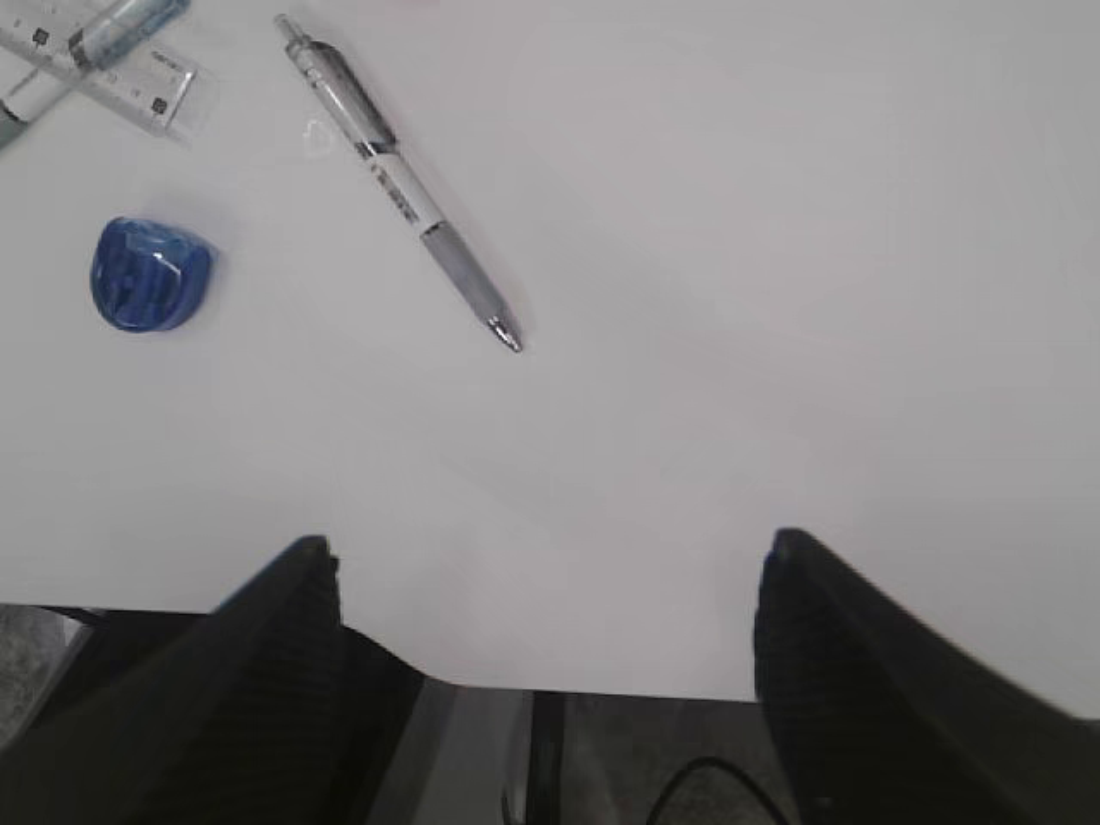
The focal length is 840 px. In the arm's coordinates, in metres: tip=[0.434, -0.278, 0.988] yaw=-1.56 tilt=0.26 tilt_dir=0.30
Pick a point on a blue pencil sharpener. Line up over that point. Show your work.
Blue pencil sharpener: pixel (150, 267)
Spot straight below the gripper: (574, 351)
Offset right in the picture ≈ -0.155 m
Offset up in the picture ≈ 0.032 m
Picture right, in the arm's axes = (cos(yaw), sin(yaw)) = (cos(-1.56), sin(-1.56)) = (0.011, -1.000)
Picture up, in the arm's axes = (-sin(yaw), cos(yaw)) = (1.000, 0.011)
Move = offset right * picture right + offset up * picture up = -0.155 * (0.011, -1.000) + 0.032 * (1.000, 0.011) = (0.030, 0.155) m
New position = tip + move = (0.434, -0.278) + (0.030, 0.155) = (0.464, -0.123) m
Distance to move = sqrt(0.030^2 + 0.155^2) = 0.158 m
Lined up before the move (within 0.02 m)? 0.158 >= 0.02, so no
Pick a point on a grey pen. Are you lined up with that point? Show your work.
Grey pen: pixel (318, 61)
Spot straight below the gripper: (574, 351)
Offset right in the picture ≈ -0.094 m
Offset up in the picture ≈ 0.106 m
Picture right, in the arm's axes = (cos(yaw), sin(yaw)) = (cos(-1.56), sin(-1.56)) = (0.011, -1.000)
Picture up, in the arm's axes = (-sin(yaw), cos(yaw)) = (1.000, 0.011)
Move = offset right * picture right + offset up * picture up = -0.094 * (0.011, -1.000) + 0.106 * (1.000, 0.011) = (0.105, 0.095) m
New position = tip + move = (0.434, -0.278) + (0.105, 0.095) = (0.539, -0.183) m
Distance to move = sqrt(0.105^2 + 0.095^2) = 0.142 m
Lined up (within 0.02 m)? 0.142 >= 0.02, so no
